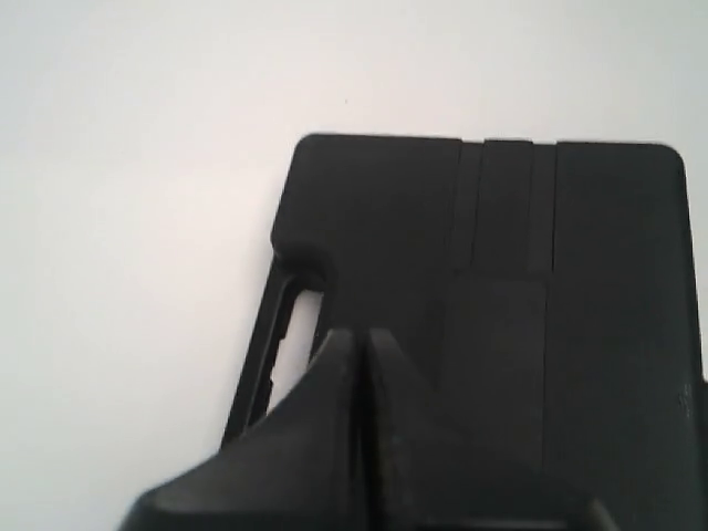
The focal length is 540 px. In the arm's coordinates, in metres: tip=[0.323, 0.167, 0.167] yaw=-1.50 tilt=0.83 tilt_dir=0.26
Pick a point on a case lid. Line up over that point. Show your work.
Case lid: at (487, 253)
Spot straight below the gripper: (421, 462)
Offset right in the image ≈ 0.042 m
Offset up in the image ≈ 0.094 m
Image right, in the arm's axes = (cos(yaw), sin(yaw)) = (cos(-1.50), sin(-1.50)) = (0.071, -0.997)
Image up, in the arm's axes = (-sin(yaw), cos(yaw)) = (0.997, 0.071)
Move = offset right * image right + offset up * image up = 0.042 * (0.071, -0.997) + 0.094 * (0.997, 0.071) = (0.097, -0.035) m
Target = tip + move = (0.323, 0.167) + (0.097, -0.035) = (0.420, 0.132) m
Distance to move = sqrt(0.097^2 + (-0.035)^2) = 0.103 m
Lined up before moving (within 0.02 m)? 0.103 >= 0.02, so no
